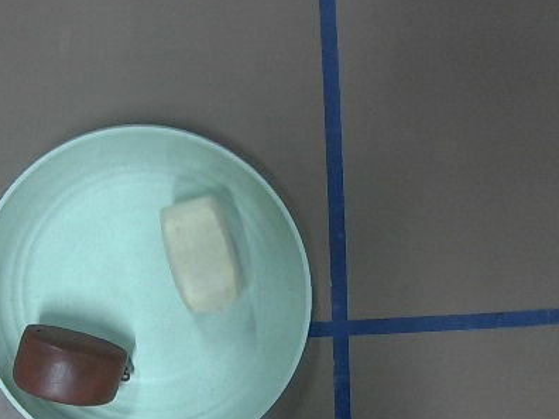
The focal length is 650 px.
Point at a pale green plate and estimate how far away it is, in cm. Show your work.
Pixel: (71, 250)
Endpoints: (21, 175), (262, 416)
Span in the image = √((262 - 21)² + (416 - 175)²) = 341 px
Physical span ≈ 20.1 cm
Depth = focal length · physical span / span in the image = 650 · 20.1 / 341 = 38.3 cm
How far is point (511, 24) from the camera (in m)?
0.396
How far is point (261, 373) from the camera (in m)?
0.401
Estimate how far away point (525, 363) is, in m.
0.415
